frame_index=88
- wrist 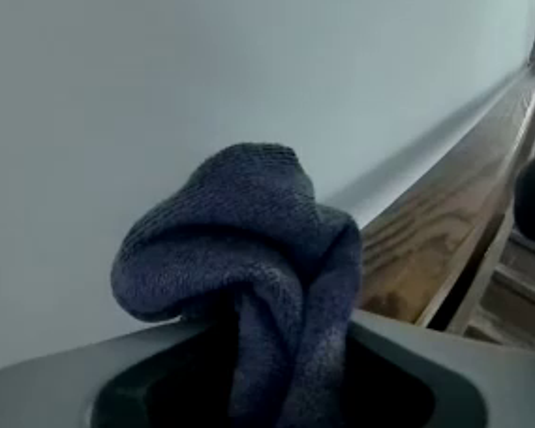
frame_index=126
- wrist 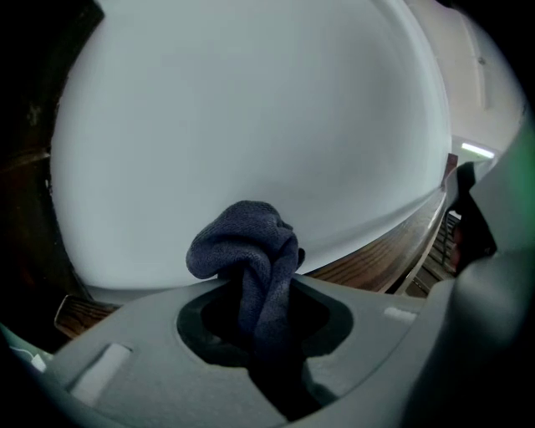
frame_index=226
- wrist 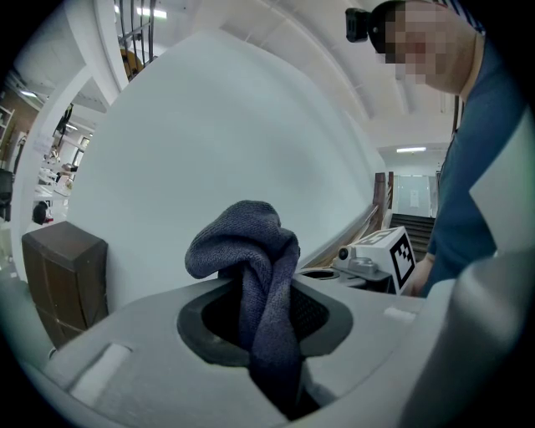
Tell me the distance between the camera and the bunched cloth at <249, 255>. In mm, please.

about 86 mm

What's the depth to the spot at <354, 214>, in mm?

about 939 mm

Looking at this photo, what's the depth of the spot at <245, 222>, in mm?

about 90 mm

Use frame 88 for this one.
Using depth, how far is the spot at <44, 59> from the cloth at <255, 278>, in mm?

about 94 mm

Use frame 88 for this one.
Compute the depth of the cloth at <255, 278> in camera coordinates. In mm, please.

about 89 mm

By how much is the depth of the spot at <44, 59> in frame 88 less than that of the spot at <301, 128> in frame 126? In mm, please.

31 mm

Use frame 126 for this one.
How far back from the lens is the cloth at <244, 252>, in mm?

about 88 mm

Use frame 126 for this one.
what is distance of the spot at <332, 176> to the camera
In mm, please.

about 129 mm

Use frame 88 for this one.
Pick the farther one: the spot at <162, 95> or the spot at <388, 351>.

the spot at <162, 95>

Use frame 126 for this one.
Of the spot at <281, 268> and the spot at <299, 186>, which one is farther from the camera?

the spot at <299, 186>

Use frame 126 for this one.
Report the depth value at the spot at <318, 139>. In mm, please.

about 106 mm

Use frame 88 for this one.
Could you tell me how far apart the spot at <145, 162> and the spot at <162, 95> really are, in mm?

about 26 mm

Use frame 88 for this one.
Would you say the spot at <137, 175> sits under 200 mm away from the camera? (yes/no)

yes

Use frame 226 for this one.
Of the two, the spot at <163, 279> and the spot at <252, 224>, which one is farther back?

the spot at <163, 279>

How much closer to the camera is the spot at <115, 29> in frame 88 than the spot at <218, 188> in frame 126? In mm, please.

23 mm

